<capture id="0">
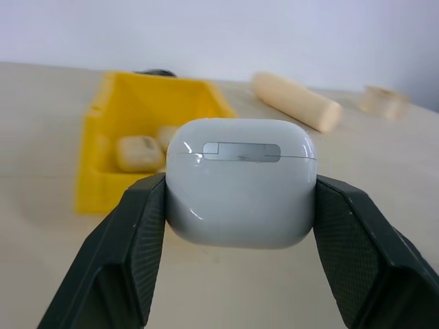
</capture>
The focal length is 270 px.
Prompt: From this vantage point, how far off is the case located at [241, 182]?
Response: around 8.7 centimeters

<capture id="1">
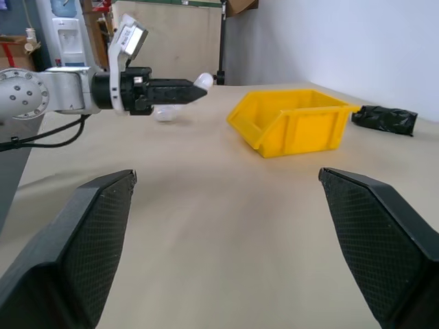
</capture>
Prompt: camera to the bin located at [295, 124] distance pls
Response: around 41.7 centimeters

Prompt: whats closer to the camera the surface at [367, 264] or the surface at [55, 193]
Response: the surface at [367, 264]

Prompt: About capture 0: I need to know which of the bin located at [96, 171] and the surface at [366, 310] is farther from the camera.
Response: the bin located at [96, 171]

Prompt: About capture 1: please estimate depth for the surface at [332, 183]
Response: around 9.7 centimeters

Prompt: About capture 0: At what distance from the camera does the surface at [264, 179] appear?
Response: around 8.6 centimeters

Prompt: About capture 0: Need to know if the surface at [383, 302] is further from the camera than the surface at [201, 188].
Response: no

